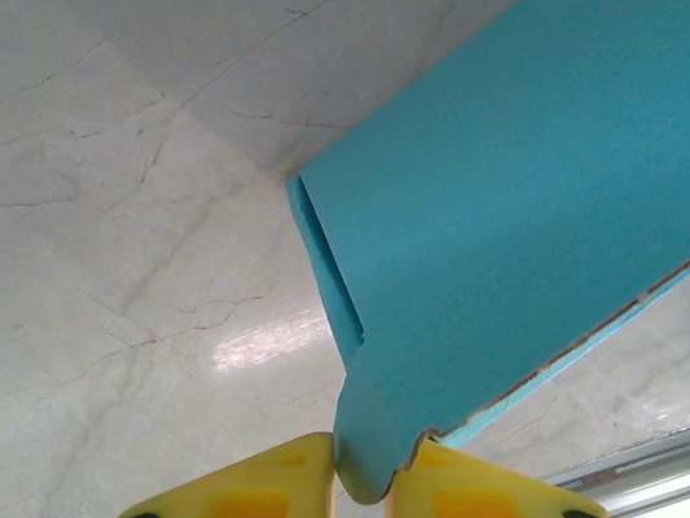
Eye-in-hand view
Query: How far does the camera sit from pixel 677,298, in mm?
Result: Somewhere near 246 millimeters.
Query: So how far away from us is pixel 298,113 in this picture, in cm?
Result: That's 20.1 centimeters.
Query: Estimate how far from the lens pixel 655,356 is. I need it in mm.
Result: It's 255 millimeters away.
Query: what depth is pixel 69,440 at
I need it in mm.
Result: It's 235 millimeters away.
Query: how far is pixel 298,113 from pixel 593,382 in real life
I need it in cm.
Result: About 19.7 centimeters, straight-line.
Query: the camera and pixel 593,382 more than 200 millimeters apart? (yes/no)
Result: yes
